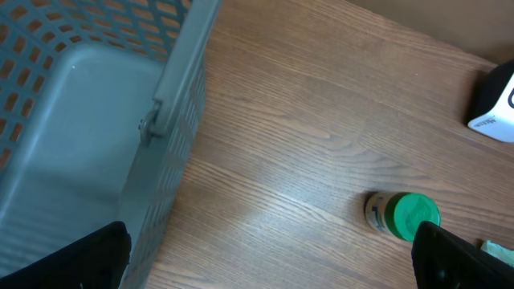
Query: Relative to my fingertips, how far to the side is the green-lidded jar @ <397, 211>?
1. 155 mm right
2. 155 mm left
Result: 1
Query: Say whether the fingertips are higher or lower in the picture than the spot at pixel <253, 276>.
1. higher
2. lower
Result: 1
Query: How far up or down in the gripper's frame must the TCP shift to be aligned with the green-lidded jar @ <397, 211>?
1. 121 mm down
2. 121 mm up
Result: 1
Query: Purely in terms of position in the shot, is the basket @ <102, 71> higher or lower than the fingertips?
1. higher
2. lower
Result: 1
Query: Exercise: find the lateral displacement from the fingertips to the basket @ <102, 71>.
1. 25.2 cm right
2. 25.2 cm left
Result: 2
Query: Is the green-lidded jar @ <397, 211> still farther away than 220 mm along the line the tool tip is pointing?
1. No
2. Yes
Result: 1
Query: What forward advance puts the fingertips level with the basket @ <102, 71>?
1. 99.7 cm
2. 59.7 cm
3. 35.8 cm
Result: 3
